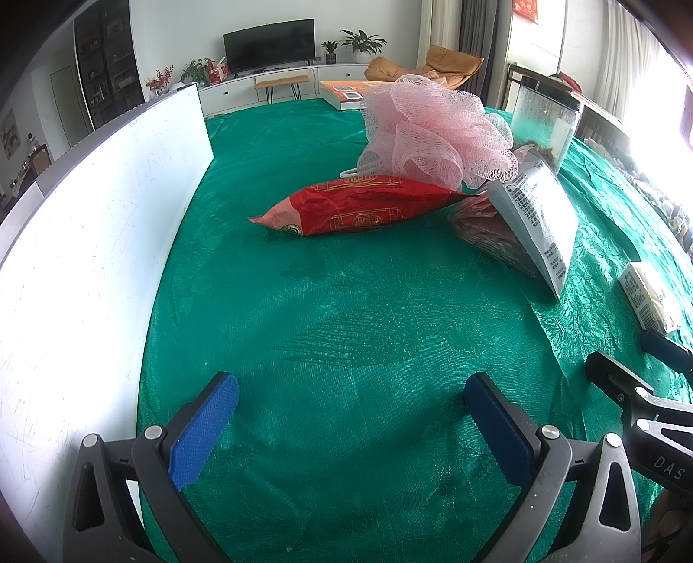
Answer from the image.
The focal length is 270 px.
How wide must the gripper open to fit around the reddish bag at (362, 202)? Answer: Looks like 1.3 inches.
